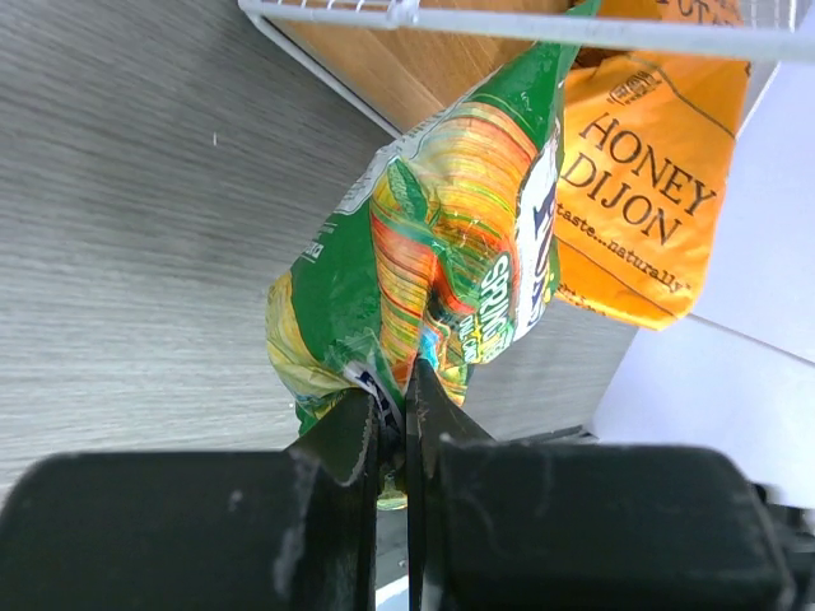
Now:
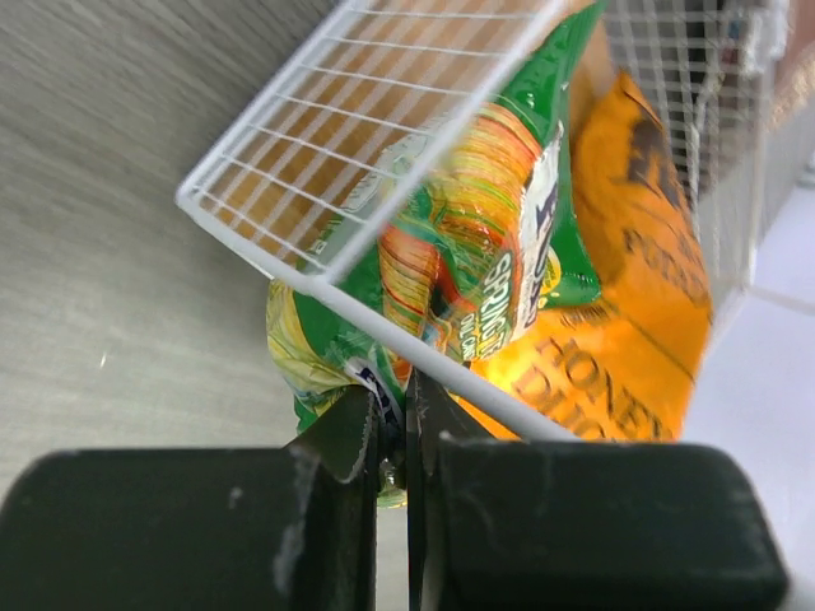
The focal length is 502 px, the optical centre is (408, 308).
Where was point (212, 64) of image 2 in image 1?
out of view
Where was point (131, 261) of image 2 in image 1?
[220, 30]
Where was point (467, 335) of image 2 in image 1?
moved
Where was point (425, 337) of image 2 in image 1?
moved
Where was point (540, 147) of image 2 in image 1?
moved
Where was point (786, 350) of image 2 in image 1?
out of view
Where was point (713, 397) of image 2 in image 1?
[744, 206]
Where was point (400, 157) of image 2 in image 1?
moved
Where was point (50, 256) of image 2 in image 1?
[154, 22]
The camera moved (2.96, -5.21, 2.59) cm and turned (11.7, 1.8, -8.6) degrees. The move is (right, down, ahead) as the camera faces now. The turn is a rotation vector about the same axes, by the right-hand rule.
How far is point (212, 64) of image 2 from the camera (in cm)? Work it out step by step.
In image 1: out of view, so can't triangulate
Depth by eye ≈ 14.7 cm
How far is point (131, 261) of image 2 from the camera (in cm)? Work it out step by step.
In image 1: (220, 30)
Lens distortion: small
Without the rotation = (220, 30) rotated by (-11.7, -1.8, 8.6) degrees = (253, 126)
Parallax in y = 126 - 261 = -135 px
Pixels from centre = 126 - 308 = -182 px
Depth = (focal length · move down - pixels from centre · move ahead) / parallax = (502 · (-5.21) - (-182) · 2.59) / (-135) = (-2615.42 - (-471.38)) / (-135) = -2144.04 / (-135) = 15.9 cm
